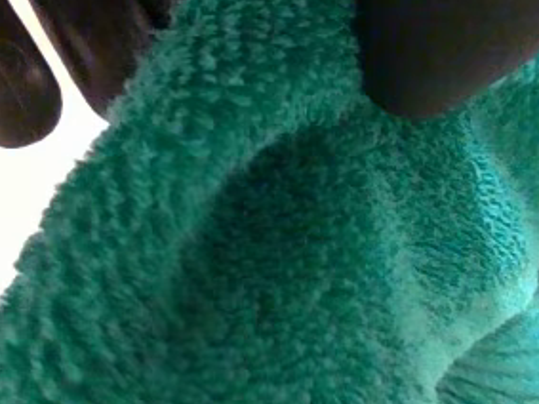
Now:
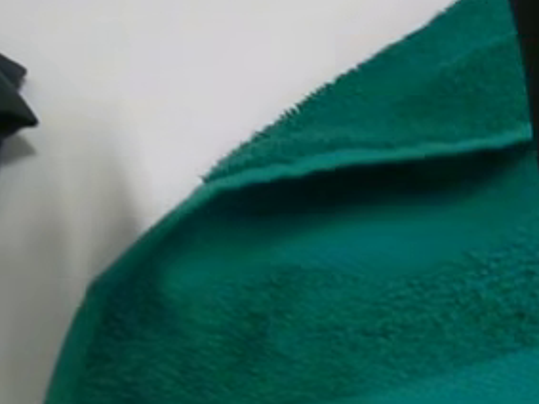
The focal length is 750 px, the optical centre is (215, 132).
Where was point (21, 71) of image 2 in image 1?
out of view
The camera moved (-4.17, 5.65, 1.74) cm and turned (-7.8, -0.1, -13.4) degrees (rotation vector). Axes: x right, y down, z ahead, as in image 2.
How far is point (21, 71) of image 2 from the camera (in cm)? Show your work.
Same point in image 1: out of view, so can't triangulate
Estimated depth ≈ 34.3 cm
